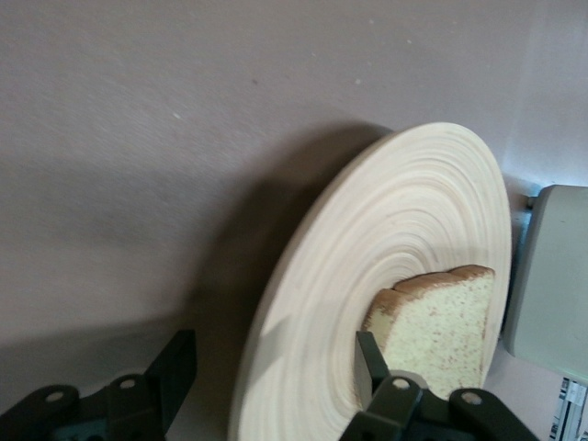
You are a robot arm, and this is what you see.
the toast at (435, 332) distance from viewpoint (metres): 0.26
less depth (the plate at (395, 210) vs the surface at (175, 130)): surface at (175, 130)
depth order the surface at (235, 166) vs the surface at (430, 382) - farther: surface at (430, 382)
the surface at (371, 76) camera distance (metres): 0.22
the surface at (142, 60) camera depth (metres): 0.13
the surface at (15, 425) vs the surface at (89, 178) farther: surface at (89, 178)
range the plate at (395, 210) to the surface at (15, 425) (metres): 0.20
